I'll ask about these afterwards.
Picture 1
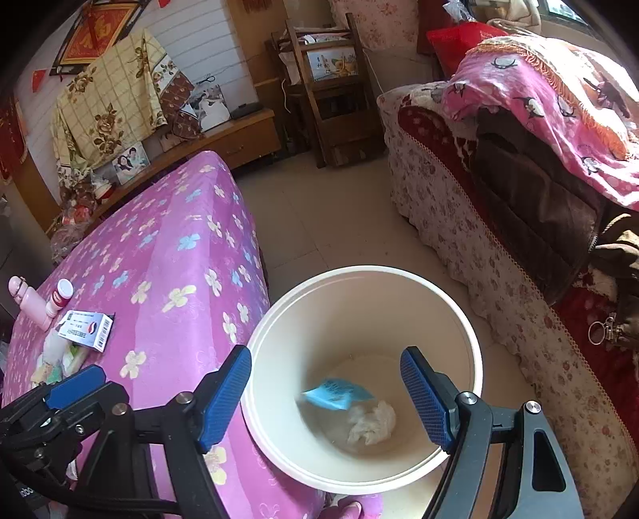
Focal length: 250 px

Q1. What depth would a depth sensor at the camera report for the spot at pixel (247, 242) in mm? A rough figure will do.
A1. about 572 millimetres

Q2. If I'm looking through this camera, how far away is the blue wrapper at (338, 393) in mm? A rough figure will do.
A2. about 364 millimetres

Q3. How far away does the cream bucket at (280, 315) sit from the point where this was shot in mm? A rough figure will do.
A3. about 304 millimetres

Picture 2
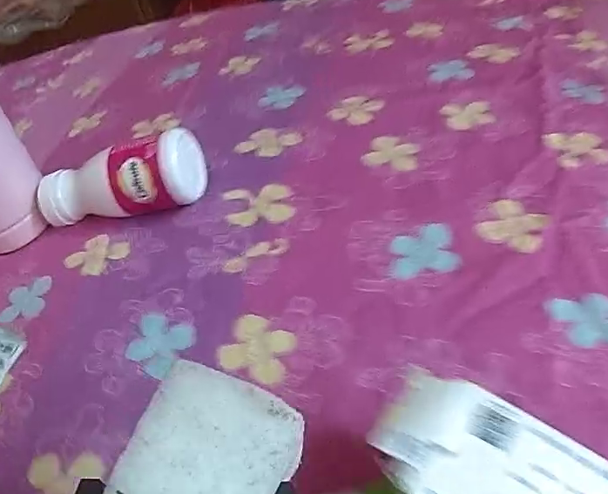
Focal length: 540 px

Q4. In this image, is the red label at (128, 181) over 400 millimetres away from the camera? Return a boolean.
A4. false

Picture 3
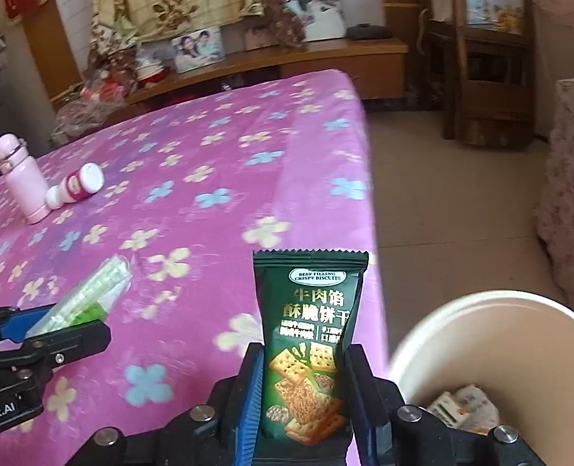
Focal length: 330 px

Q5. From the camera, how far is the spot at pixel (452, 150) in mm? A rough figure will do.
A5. about 1185 millimetres

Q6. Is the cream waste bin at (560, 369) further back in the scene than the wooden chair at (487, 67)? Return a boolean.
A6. false

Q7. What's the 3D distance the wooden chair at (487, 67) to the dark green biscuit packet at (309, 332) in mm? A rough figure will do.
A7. about 1468 millimetres

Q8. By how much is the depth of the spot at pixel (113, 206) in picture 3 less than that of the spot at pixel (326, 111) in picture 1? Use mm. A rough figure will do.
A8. 705 millimetres

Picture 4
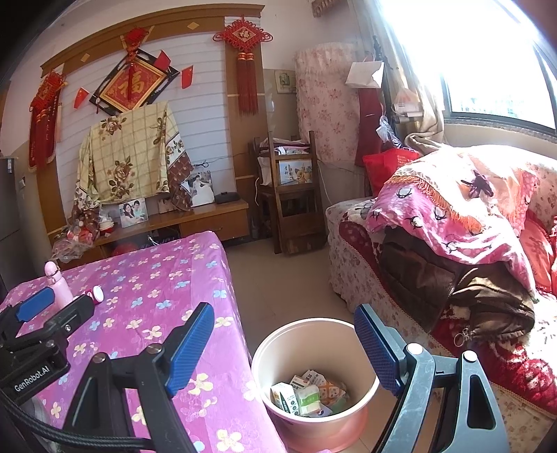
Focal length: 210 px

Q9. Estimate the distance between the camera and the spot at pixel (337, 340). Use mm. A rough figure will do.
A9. about 482 millimetres

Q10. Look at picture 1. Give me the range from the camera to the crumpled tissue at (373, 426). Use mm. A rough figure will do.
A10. about 373 millimetres

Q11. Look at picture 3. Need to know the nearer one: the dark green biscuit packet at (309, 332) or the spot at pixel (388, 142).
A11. the dark green biscuit packet at (309, 332)

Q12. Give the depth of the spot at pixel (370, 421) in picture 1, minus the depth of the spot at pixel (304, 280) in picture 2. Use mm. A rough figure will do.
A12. 103 millimetres

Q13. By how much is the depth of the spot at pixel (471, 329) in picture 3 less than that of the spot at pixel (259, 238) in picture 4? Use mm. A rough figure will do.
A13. 1675 millimetres

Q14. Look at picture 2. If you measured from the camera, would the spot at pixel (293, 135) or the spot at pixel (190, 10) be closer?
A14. the spot at pixel (293, 135)

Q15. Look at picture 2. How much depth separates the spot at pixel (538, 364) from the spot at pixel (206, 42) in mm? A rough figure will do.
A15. about 346 millimetres

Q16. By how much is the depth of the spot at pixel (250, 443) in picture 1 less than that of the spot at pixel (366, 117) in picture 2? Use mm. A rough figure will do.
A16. 191 millimetres

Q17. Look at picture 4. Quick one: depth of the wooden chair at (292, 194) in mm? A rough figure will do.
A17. about 1561 millimetres

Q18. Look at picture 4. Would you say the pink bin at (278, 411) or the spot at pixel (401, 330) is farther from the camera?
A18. the spot at pixel (401, 330)

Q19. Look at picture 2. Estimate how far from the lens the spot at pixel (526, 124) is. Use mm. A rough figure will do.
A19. about 355 millimetres

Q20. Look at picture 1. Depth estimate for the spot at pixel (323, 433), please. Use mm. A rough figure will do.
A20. about 392 millimetres

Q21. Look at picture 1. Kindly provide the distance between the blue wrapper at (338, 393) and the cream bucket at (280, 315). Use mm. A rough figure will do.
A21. about 168 millimetres

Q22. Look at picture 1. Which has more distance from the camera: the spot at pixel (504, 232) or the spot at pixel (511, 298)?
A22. the spot at pixel (511, 298)

